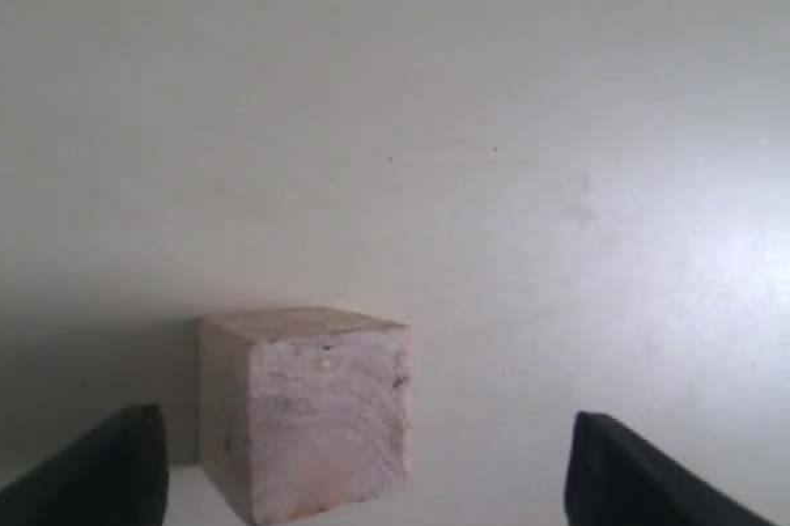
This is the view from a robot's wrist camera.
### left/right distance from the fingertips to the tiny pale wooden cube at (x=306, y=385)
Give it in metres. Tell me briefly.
Close to 0.015 m left.

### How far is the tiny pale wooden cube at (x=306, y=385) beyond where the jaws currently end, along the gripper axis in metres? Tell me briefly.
Still 0.020 m.

